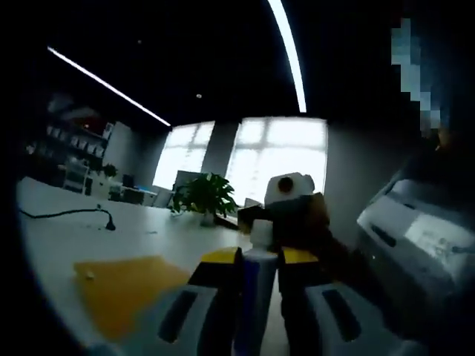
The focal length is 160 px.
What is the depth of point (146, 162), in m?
4.116
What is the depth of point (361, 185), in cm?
220.6
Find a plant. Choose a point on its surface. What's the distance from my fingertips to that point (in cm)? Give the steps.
Where the fingertips would meet: at (249, 242), depth ≈ 12.4 cm
Plant: at (205, 194), depth ≈ 99.4 cm
Forward = object depth - fingertip depth = 99.4 - 12.4 = 87.0 cm
Right of the fingertips ≈ -31.2 cm
Down from the fingertips ≈ 2.9 cm
Straight-line distance = sqrt(forward^2 + right^2 + down^2) = sqrt(87.0^2 + (-31.2)^2 + 2.9^2) = 92.5 cm
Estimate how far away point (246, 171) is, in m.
3.086
